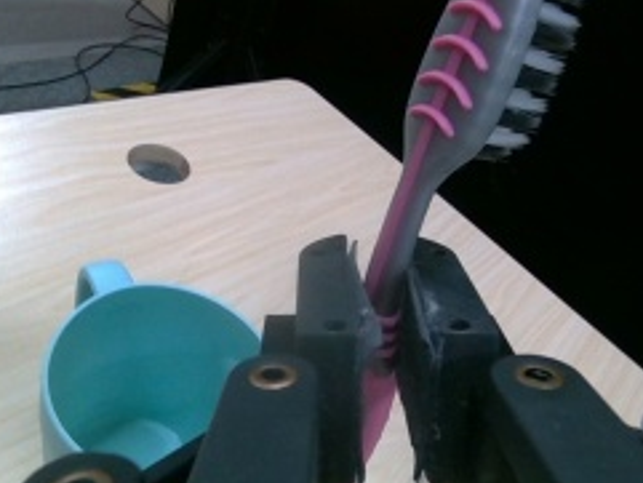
Depth check: which is nearer the camera, the cup @ (140, 372) or the toothbrush @ (446, 129)? Format: JSON -> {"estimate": "toothbrush"}
Depth check: which is nearer the camera, the spot at (1, 36) or the spot at (188, 94)? Format: JSON -> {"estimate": "spot at (188, 94)"}
Depth check: which is nearer the camera, the spot at (89, 225) or the spot at (33, 302)? Format: JSON -> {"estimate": "spot at (33, 302)"}
Depth check: which is nearer the camera, the spot at (81, 412) or the spot at (36, 182)? Format: JSON -> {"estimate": "spot at (81, 412)"}
Calculate the distance from the spot at (89, 225) to the toothbrush @ (446, 129). Report lengths in inches. Roughly is fine. Format: JSON -> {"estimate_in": 14}
Measure the cup @ (140, 372) to the spot at (36, 182), straight line. Report lengths in inches. Roughly is fine. Format: JSON -> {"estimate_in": 8}
How much distance lies between the spot at (81, 412) and the spot at (33, 302), point to point (inches)? Roughly is fine. Format: JSON -> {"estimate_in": 4}
